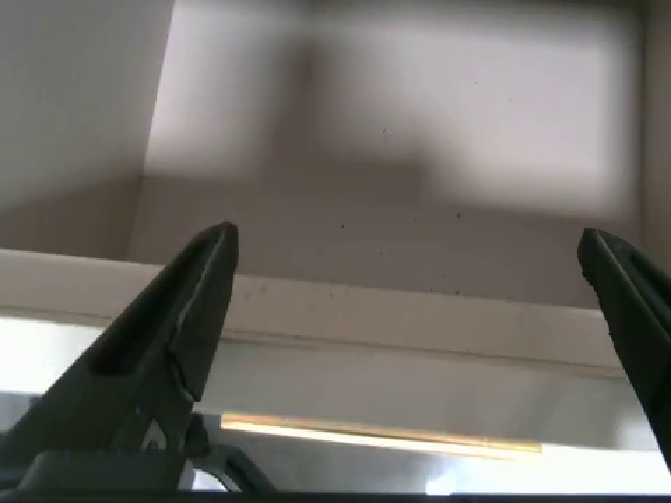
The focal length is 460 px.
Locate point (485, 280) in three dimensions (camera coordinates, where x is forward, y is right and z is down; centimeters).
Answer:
(26.1, 8.8, 1.6)

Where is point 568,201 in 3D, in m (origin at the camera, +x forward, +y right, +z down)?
(0.265, 0.141, -0.030)

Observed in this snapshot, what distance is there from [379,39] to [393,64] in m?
0.02

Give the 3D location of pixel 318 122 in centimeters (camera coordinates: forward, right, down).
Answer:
(28.6, -1.0, -8.1)

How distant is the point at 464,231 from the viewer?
0.877ft

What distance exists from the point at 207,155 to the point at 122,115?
0.162 feet

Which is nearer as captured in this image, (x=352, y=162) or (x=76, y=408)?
(x=76, y=408)

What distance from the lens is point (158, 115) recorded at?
292 millimetres

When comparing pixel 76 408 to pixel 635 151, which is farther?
pixel 635 151

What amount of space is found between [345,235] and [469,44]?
0.499 ft

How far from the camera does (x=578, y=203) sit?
0.26 metres

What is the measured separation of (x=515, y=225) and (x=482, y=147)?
0.172 ft

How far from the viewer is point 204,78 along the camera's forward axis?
0.967ft

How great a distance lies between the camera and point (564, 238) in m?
0.26

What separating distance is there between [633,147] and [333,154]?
0.19m

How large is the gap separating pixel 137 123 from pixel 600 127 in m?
0.28

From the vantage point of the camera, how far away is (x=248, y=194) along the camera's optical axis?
28.0cm

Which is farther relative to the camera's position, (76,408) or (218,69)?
(218,69)

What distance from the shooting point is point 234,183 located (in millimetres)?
283

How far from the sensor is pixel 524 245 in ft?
0.86

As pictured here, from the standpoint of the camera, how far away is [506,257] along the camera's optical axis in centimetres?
26.3
